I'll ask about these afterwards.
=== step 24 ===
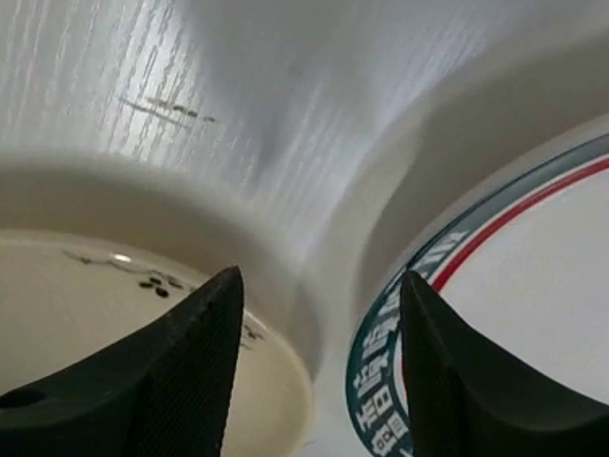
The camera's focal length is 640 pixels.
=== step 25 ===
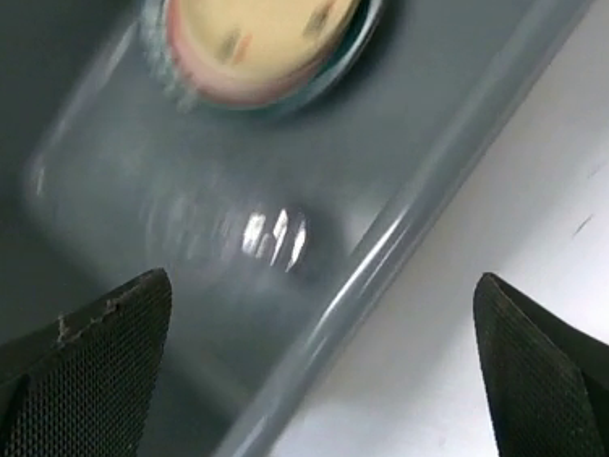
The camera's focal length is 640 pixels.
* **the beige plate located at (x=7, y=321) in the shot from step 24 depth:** 19.1 cm
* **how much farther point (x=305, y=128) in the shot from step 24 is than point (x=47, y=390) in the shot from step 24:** 6.7 cm
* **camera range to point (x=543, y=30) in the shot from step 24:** 13.5 cm
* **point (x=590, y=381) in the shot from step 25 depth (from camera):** 8.2 cm
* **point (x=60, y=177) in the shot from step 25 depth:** 54.7 cm
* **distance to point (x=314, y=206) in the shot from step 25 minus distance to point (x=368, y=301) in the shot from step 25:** 16.7 cm
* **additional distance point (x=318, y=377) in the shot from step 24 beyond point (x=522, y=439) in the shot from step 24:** 17.3 cm
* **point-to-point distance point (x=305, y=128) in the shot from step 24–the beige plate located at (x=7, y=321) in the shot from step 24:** 10.8 cm
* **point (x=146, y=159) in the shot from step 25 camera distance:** 51.6 cm
